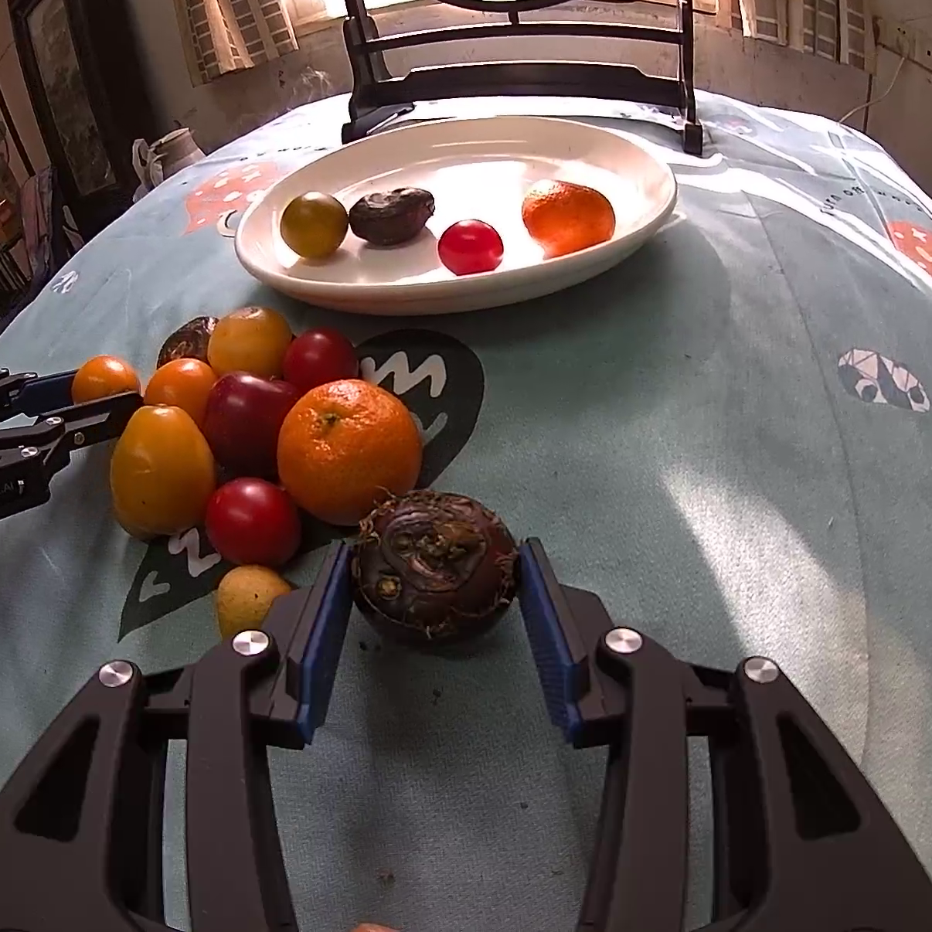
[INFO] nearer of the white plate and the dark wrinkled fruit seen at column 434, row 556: the dark wrinkled fruit
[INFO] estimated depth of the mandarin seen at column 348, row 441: 13 cm
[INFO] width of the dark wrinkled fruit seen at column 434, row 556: 4 cm
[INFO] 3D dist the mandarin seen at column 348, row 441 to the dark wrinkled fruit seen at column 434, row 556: 4 cm
